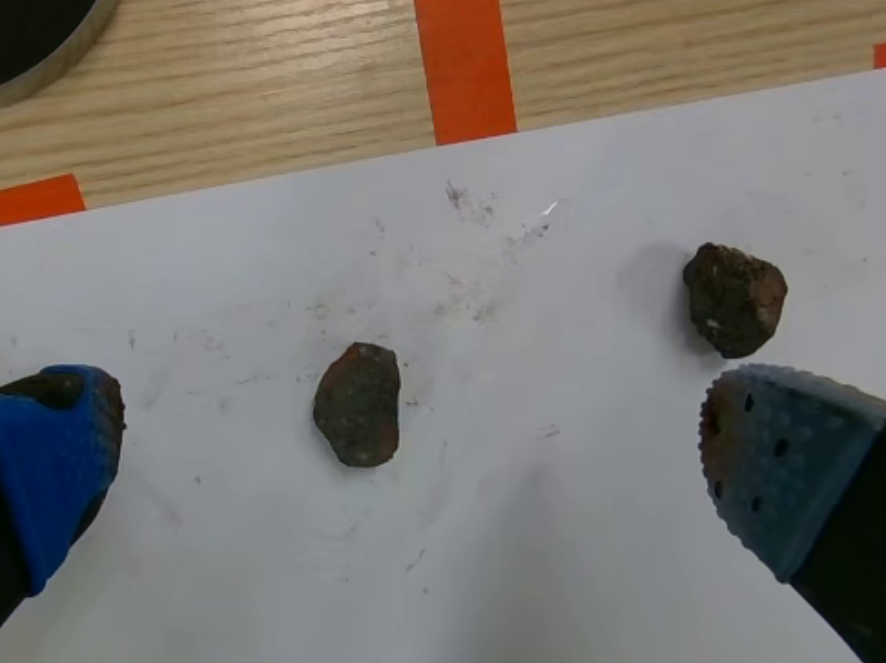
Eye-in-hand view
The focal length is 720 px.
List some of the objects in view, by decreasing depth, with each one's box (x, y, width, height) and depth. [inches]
dark brown rock: [684, 242, 104, 117]; 6.6 in
dark brown rock: [314, 342, 87, 126]; 6.4 in

